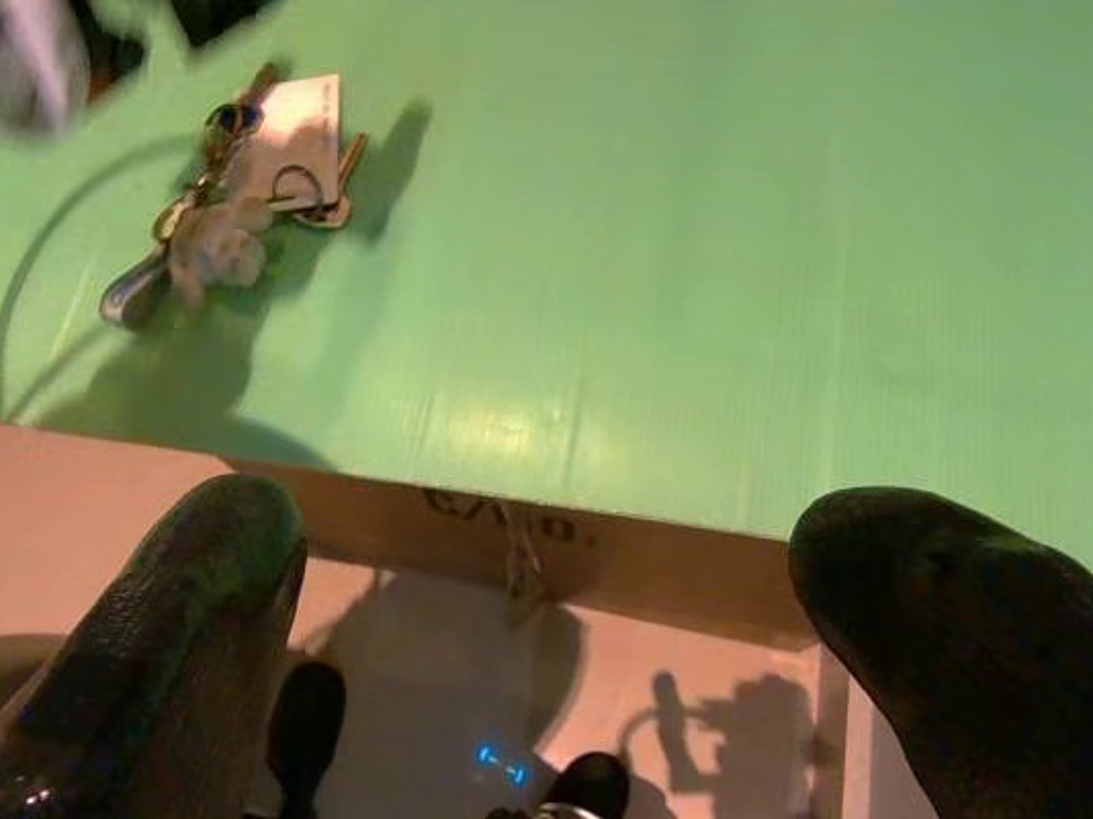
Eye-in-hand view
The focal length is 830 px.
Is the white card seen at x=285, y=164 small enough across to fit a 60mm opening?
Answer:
Yes
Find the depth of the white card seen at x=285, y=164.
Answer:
Roughly 361mm
